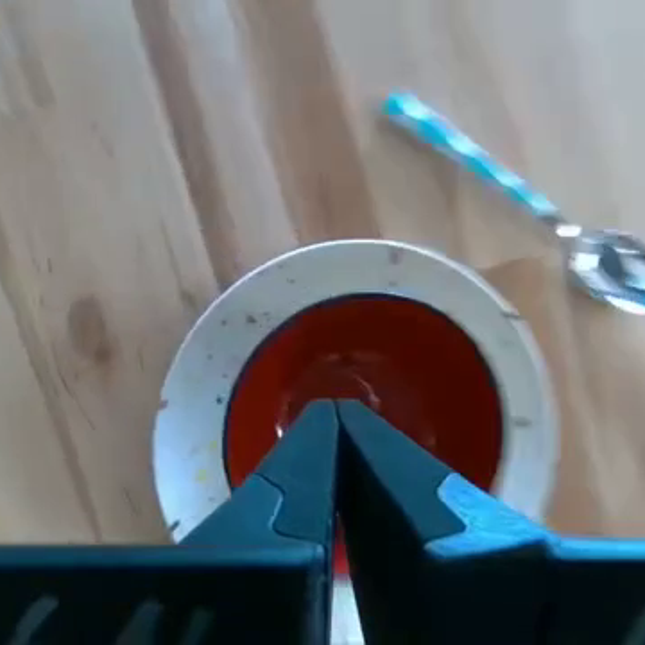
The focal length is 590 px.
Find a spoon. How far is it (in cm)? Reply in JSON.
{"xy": [619, 269], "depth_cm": 30.5}
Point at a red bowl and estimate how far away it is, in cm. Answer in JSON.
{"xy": [371, 348], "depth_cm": 29.7}
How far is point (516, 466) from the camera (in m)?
0.305
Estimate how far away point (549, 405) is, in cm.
30.3
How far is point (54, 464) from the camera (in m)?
0.279
